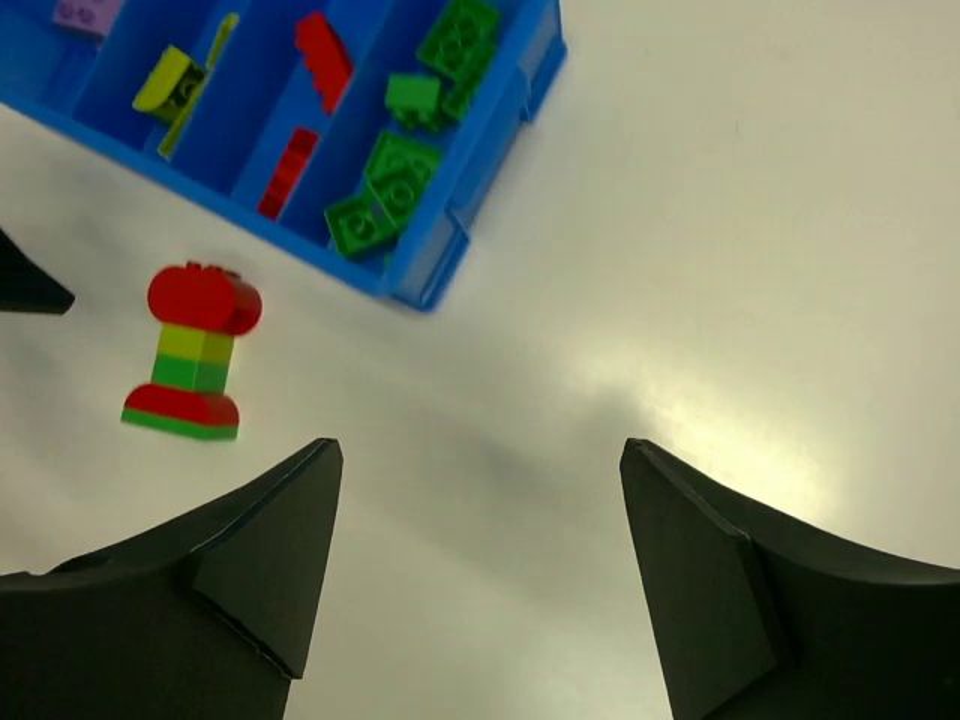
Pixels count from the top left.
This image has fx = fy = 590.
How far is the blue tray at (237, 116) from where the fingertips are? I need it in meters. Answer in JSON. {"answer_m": 0.325}
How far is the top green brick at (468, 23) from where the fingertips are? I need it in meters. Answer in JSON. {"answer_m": 0.307}
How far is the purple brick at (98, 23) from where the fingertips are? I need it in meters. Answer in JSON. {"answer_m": 0.406}
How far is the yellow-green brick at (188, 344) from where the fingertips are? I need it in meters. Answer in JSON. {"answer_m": 0.288}
